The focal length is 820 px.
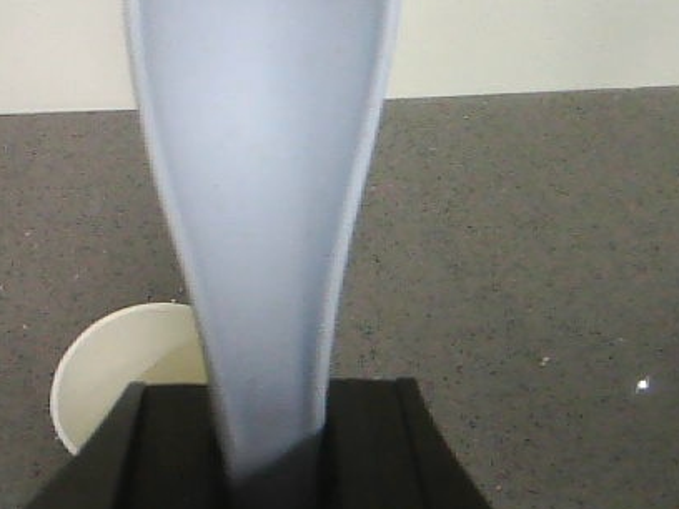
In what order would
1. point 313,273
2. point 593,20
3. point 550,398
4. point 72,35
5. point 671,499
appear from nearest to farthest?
1. point 313,273
2. point 671,499
3. point 550,398
4. point 72,35
5. point 593,20

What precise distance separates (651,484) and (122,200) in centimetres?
39.1

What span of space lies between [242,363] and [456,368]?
1.422ft

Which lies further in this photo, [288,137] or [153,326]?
[153,326]

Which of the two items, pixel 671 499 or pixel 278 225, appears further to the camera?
pixel 671 499

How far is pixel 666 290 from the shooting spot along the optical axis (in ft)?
1.877

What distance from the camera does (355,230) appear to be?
0.591 metres

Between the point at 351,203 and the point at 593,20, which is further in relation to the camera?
the point at 593,20

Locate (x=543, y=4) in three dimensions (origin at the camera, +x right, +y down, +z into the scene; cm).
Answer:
(15.7, -19.5, 65.1)

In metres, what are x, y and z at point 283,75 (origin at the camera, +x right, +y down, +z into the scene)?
(-0.007, -0.022, 0.102)

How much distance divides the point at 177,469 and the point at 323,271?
0.093 feet

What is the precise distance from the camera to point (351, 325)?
0.534m

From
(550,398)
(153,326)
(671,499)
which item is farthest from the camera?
(550,398)

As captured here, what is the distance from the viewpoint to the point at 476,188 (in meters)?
0.631

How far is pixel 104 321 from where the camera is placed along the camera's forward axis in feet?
1.224

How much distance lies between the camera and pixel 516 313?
55.0 centimetres

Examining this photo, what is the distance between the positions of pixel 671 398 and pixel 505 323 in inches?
4.06

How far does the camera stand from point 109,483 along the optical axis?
84mm

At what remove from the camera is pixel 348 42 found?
10.1 cm

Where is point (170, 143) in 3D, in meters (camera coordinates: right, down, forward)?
(-0.020, -0.013, 0.097)

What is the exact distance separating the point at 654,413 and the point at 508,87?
0.314m

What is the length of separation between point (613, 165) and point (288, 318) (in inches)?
23.77

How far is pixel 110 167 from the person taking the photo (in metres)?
0.624
